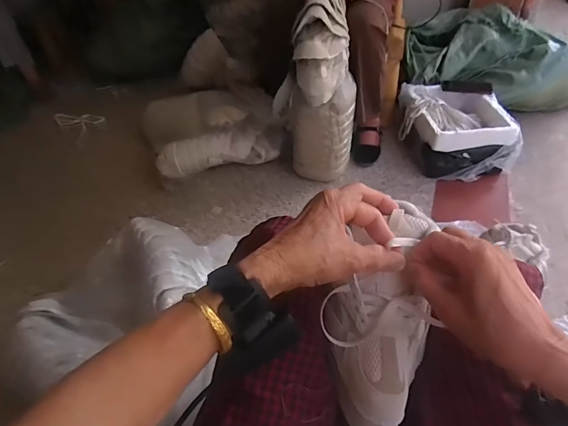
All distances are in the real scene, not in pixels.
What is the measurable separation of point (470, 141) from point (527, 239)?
0.503 m

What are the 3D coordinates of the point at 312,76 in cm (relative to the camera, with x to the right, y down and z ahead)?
(7.2, -35.0, 96.0)

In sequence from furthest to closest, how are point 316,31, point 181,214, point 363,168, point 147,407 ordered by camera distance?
point 363,168, point 181,214, point 316,31, point 147,407

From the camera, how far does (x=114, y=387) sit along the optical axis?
0.700 ft

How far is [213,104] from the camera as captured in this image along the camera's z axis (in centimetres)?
135.5

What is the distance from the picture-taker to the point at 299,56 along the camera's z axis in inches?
37.50

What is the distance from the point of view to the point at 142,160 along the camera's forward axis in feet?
5.241

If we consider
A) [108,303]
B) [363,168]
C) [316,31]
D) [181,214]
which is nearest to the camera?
[108,303]

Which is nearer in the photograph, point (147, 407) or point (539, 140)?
point (147, 407)

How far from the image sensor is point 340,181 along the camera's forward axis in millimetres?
1229

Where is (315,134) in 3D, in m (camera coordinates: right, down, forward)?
(0.092, -0.232, 1.097)

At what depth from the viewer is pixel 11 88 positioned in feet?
6.099

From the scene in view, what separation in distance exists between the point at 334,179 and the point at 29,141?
69.43 inches

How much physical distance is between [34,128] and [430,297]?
2304mm

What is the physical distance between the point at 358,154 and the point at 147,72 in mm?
1189

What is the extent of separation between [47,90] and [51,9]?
391mm

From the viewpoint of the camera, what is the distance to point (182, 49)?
187.1 centimetres

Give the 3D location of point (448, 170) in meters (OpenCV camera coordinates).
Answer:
(0.522, -0.133, 1.173)

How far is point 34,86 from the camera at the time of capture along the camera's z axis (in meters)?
1.939

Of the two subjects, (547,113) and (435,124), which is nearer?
(435,124)

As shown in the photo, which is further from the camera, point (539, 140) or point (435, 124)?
point (539, 140)

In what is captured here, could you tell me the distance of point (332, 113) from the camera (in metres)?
1.056

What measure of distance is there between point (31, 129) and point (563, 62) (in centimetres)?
240.8
